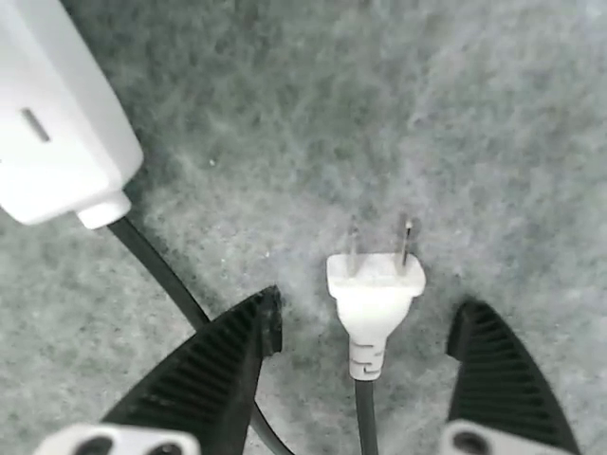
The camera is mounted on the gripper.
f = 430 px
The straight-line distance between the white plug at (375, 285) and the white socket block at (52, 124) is 8.8 cm.
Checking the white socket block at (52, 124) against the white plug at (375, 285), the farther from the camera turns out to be the white plug.
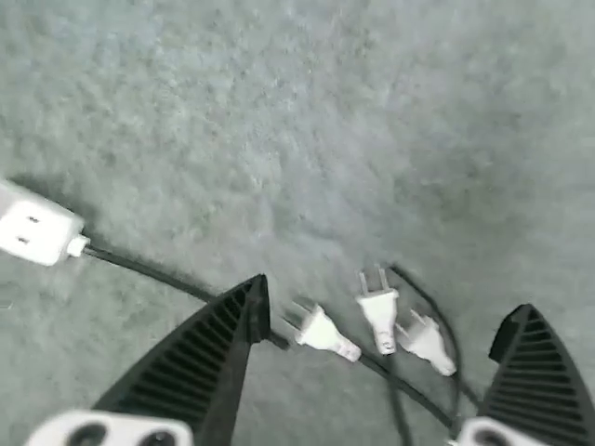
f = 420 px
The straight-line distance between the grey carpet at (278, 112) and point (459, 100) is 10.9 cm.
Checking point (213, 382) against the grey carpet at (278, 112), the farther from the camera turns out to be the grey carpet at (278, 112).
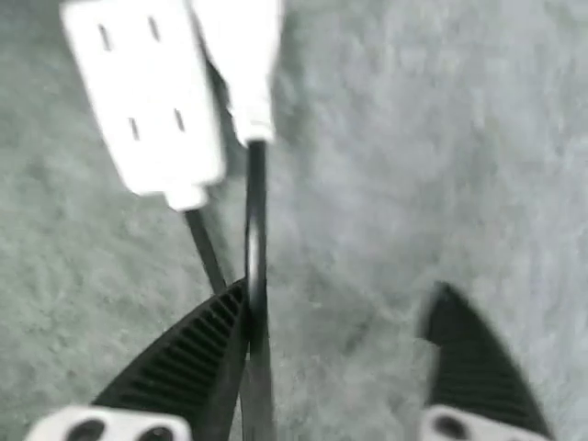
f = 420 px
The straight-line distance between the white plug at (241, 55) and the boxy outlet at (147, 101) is 2.9 cm.
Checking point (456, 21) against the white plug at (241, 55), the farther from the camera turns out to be point (456, 21).
